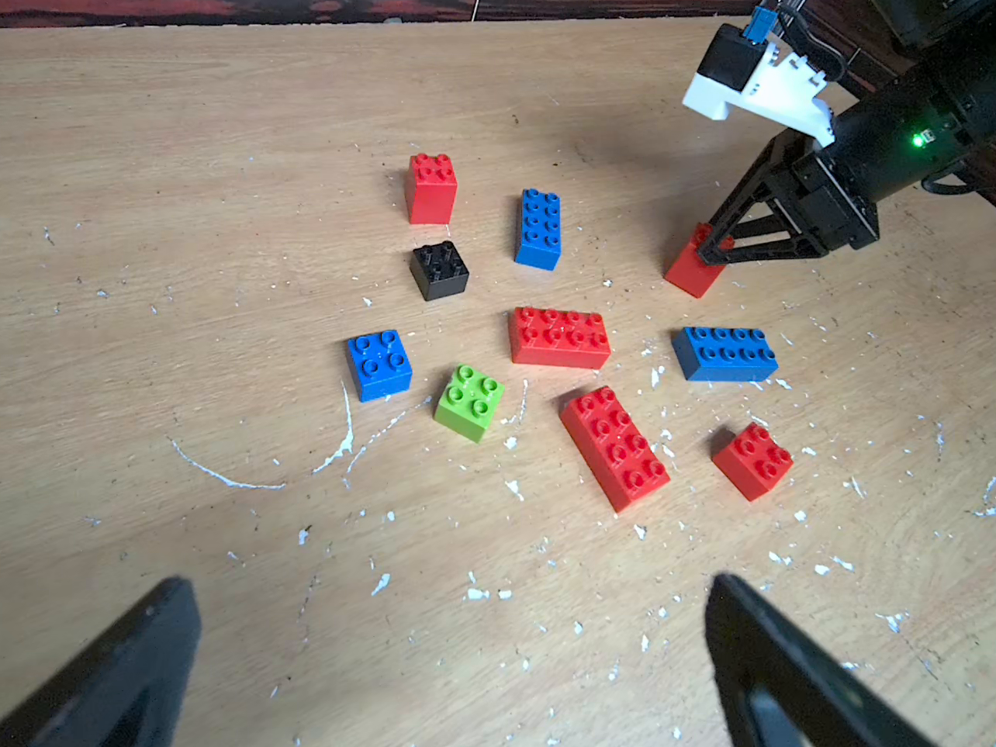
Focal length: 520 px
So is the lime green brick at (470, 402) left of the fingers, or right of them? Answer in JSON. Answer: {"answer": "right"}
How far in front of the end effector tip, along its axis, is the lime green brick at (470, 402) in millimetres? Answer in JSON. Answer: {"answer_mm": 188}
